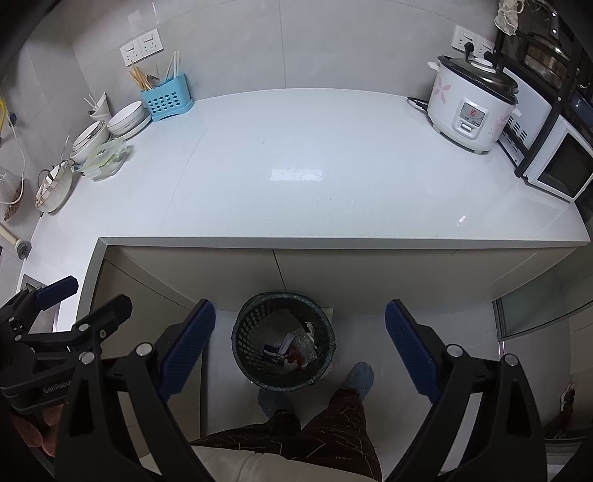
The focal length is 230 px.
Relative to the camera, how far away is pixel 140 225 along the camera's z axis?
379 mm

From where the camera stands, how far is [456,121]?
41.0cm

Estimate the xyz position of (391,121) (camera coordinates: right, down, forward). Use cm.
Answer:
(23.9, -32.2, 51.6)

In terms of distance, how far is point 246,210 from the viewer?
382 millimetres

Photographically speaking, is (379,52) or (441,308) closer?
(379,52)

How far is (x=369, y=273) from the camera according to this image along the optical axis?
0.52 m

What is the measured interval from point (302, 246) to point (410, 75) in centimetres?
66.0

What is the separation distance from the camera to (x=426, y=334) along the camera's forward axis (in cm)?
7.7

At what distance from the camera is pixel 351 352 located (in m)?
0.99

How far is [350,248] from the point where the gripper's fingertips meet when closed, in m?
0.26

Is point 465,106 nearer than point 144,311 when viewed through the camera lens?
Yes

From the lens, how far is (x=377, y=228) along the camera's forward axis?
0.35 meters

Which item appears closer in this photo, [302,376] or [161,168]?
[161,168]

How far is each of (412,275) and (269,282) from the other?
1.231 feet

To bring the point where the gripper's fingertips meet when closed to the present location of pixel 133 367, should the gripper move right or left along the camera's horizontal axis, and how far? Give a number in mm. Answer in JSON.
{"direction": "left", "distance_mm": 60}

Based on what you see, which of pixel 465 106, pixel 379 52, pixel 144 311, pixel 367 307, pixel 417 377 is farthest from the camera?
pixel 367 307

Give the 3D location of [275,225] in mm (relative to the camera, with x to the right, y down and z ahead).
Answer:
(-42, -27, 365)

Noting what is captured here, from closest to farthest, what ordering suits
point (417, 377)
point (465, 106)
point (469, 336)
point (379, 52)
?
point (417, 377)
point (465, 106)
point (379, 52)
point (469, 336)

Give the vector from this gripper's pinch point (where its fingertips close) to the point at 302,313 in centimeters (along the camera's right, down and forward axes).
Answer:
(0.1, 18.7, 56.2)

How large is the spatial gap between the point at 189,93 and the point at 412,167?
29.37 inches

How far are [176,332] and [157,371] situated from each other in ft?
0.07

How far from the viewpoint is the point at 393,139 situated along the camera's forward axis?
1.555 ft

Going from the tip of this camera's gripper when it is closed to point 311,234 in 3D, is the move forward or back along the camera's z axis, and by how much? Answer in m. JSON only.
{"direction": "forward", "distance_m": 0.225}

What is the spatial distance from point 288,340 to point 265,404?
48.2 centimetres

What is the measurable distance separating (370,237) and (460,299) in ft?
2.59

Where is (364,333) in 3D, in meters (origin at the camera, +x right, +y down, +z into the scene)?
(0.304, 0.448, 1.032)

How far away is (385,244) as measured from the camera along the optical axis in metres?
0.36
